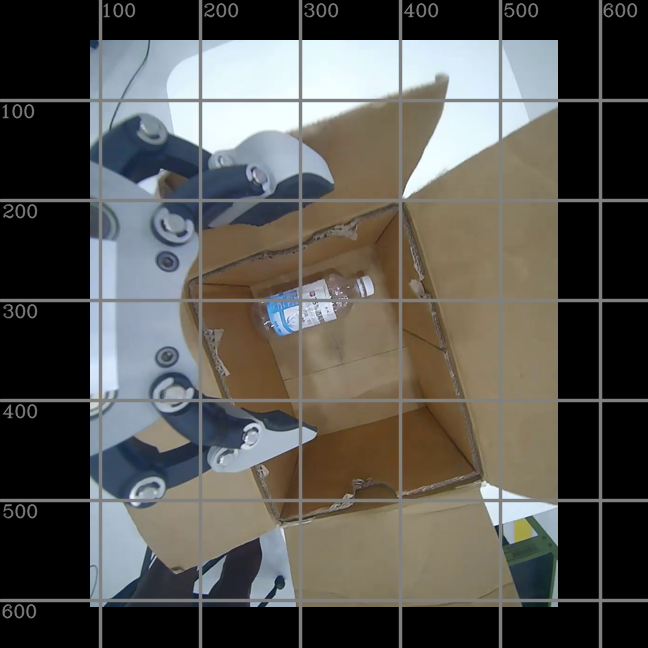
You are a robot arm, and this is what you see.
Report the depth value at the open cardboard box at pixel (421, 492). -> 244 mm
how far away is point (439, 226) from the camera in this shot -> 185 mm
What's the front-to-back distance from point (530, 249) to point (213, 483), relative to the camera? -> 100 mm
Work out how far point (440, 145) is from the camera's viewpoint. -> 330 mm
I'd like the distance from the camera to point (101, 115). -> 922 mm
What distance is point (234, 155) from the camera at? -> 82 mm
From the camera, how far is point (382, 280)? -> 366 mm
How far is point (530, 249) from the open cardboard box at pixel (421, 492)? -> 260 mm
